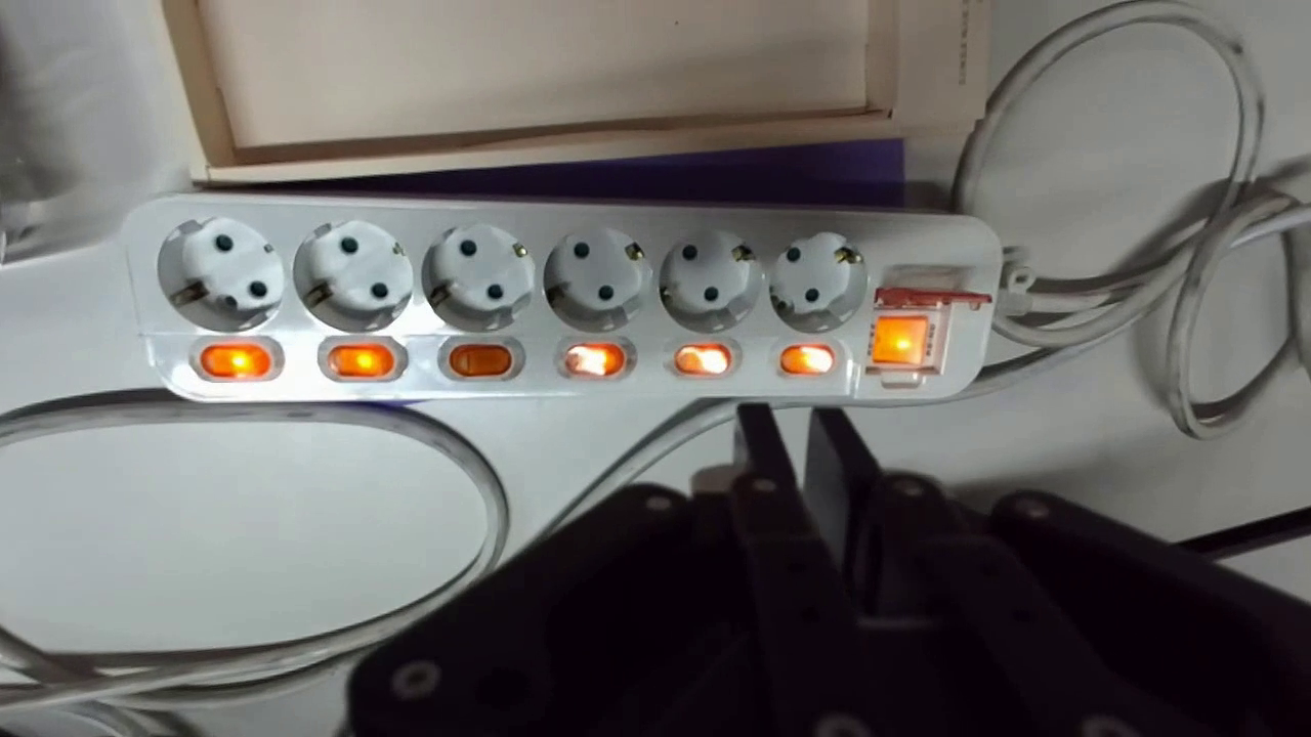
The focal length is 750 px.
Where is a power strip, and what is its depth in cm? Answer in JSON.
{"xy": [321, 298], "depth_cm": 27.1}
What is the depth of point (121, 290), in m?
0.288
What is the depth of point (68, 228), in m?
0.278
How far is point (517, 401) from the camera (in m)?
0.325
